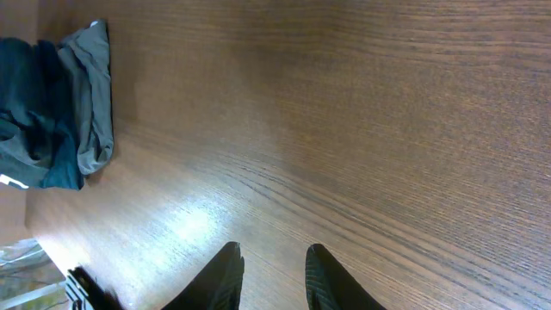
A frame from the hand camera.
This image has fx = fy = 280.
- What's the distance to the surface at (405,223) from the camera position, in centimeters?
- It's 24 cm away.
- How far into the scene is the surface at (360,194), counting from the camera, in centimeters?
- Close to 26 cm.
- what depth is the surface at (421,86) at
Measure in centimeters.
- Maybe 23 cm.
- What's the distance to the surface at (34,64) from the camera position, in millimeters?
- About 453 mm.
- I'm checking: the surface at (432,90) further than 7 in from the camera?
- yes
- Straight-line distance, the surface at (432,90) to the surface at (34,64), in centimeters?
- About 58 cm.
